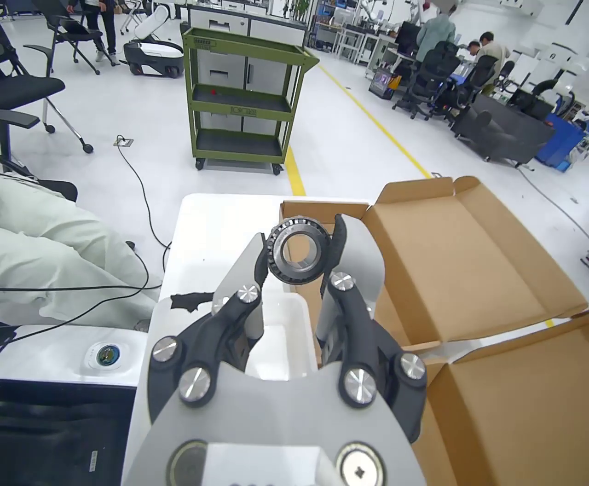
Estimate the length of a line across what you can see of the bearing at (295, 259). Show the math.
Physical span ≈ 3.8 cm
Edge pixels: (291, 284), (303, 217)
Apparent span = √((303 - 291)² + (284 - 217)²) = 68 px
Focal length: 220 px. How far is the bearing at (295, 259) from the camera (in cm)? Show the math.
Depth = focal length × physical span / apparent span = 220 × 3.8 / 68 = 12.3 cm
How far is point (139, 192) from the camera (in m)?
1.304
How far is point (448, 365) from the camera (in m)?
0.299
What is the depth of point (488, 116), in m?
2.504
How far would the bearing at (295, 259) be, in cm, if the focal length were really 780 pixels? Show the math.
Depth = focal length × physical span / apparent span = 780 × 3.8 / 68 = 43.6 cm
